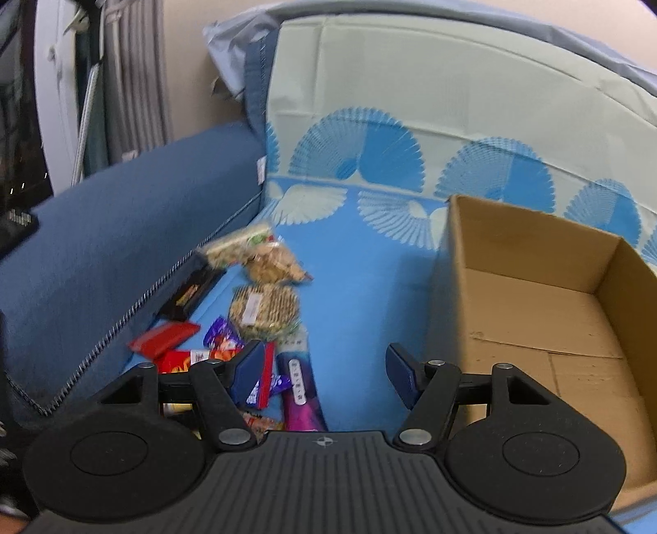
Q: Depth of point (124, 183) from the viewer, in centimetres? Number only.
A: 31.3
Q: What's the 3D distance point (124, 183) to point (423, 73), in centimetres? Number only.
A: 55.2
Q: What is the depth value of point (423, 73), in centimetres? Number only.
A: 48.3
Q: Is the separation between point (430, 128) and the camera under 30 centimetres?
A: No
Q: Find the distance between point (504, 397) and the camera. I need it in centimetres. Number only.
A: 6.6
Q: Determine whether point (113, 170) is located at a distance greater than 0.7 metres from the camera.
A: No
